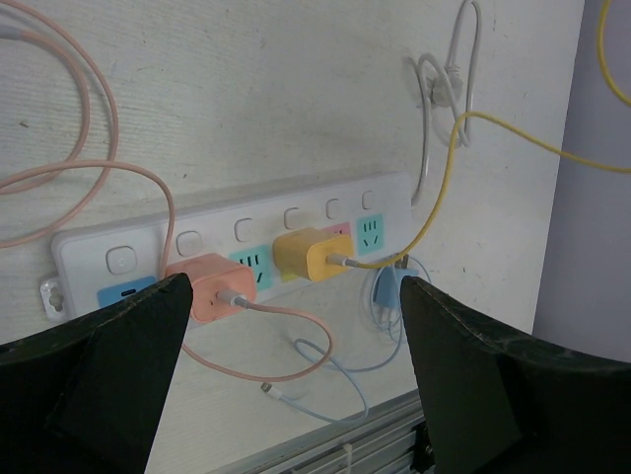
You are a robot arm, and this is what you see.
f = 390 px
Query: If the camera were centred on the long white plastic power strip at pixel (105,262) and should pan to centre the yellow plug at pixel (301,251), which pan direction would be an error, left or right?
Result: left
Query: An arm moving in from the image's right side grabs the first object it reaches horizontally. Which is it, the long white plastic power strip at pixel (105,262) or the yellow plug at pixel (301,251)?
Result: the yellow plug
